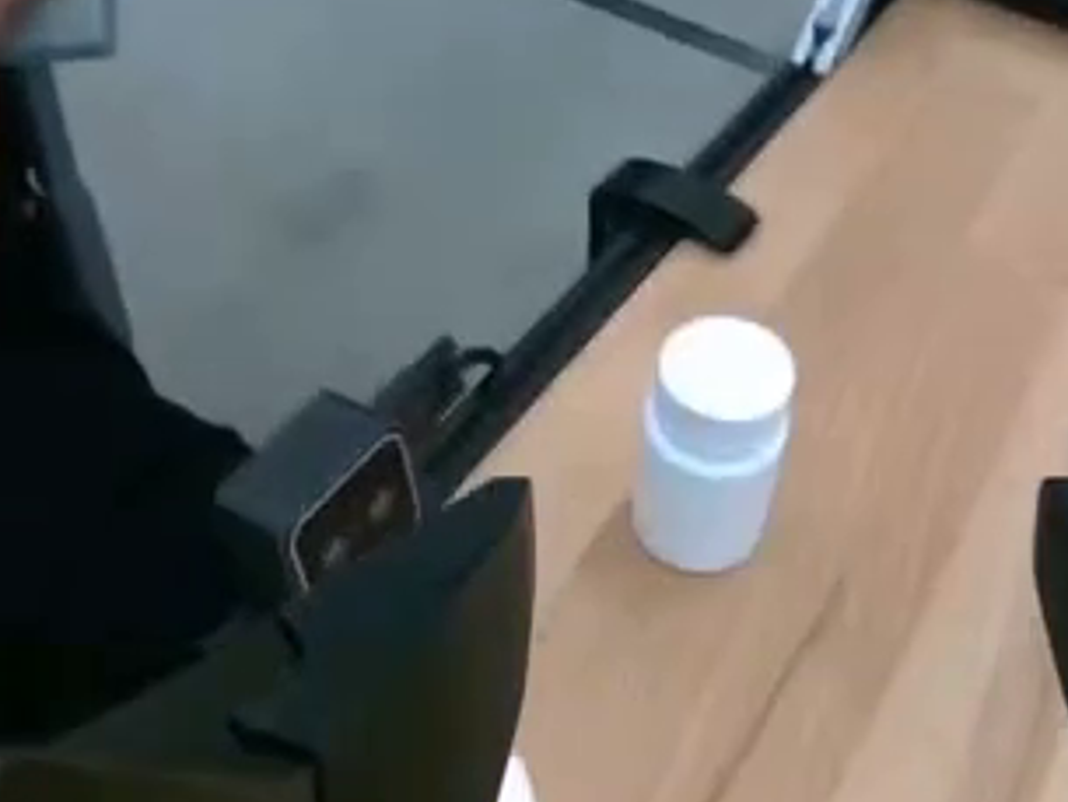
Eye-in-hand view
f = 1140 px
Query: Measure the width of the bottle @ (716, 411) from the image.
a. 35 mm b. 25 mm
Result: a.
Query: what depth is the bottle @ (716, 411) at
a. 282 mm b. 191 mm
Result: a.
